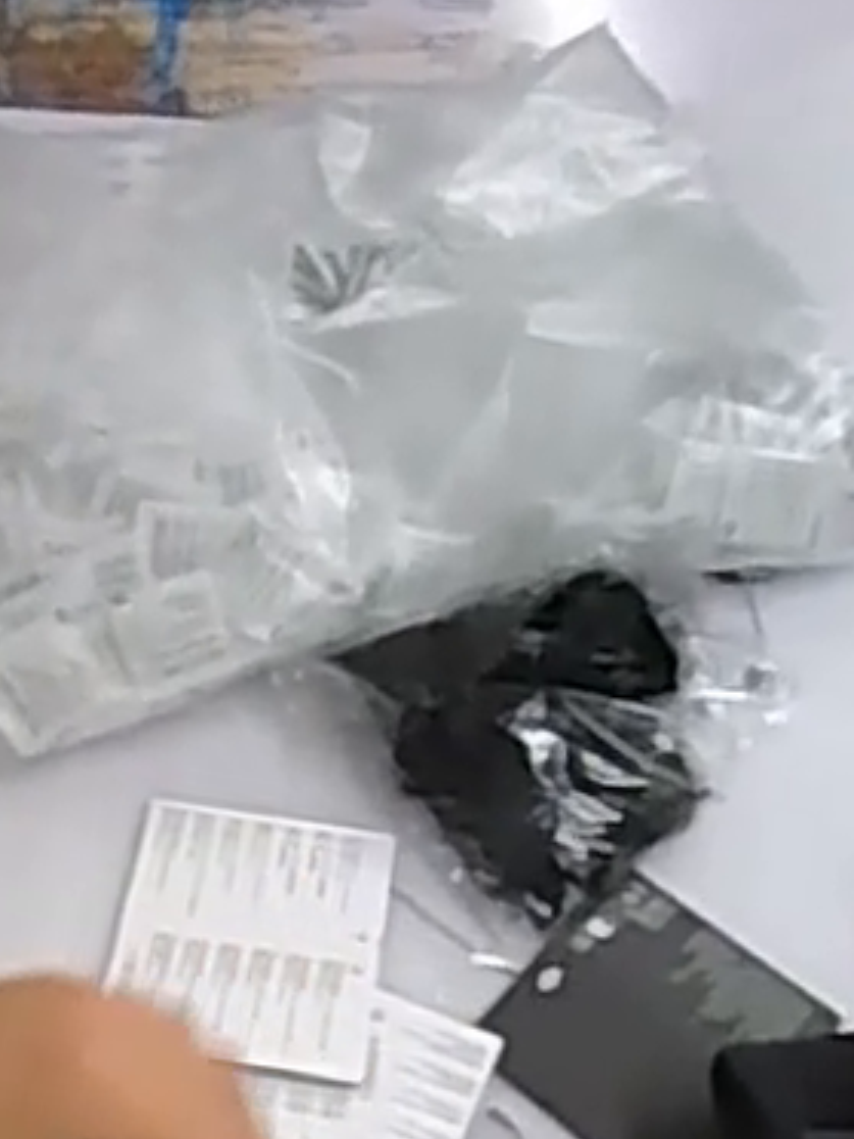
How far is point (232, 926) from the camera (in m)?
0.65
